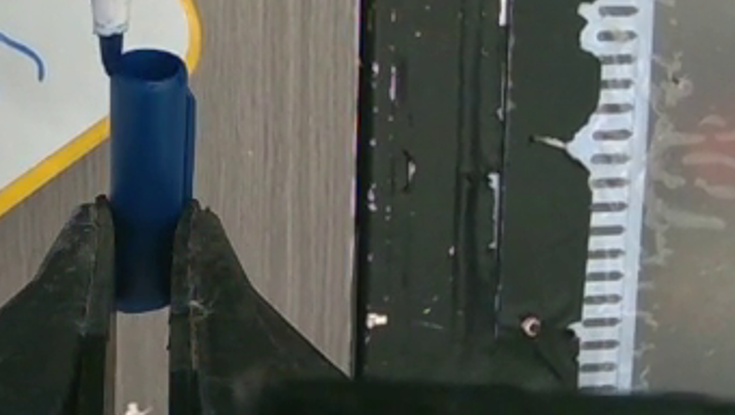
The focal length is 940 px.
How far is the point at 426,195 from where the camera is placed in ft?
1.427

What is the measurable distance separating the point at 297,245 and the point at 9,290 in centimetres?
12.8

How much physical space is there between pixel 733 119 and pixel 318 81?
0.192 meters

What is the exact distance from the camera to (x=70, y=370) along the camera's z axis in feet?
0.261

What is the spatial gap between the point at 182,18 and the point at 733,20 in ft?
0.823

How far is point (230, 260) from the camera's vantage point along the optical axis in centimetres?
11.8

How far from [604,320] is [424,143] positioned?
122 millimetres

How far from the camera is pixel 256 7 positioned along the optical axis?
0.394 metres

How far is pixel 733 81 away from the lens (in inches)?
18.19

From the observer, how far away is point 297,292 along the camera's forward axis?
42.9 centimetres

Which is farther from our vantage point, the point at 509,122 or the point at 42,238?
the point at 509,122

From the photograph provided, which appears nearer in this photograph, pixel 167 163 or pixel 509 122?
pixel 167 163

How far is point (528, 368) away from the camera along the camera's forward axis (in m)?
0.466

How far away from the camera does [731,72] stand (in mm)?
461

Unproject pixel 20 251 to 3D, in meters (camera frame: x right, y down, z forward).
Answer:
(-0.149, 0.021, 0.388)

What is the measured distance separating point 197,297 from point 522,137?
1.147ft

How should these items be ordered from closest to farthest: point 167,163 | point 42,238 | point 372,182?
point 167,163
point 42,238
point 372,182

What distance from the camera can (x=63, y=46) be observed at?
0.297 m

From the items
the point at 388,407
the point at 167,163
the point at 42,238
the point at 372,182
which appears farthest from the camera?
the point at 372,182

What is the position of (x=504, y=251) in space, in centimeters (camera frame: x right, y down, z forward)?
(5.9, 1.9, 44.9)

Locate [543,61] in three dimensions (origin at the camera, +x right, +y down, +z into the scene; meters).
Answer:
(0.075, -0.065, 0.433)

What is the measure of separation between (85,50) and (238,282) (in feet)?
0.719

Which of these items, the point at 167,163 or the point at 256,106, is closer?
the point at 167,163
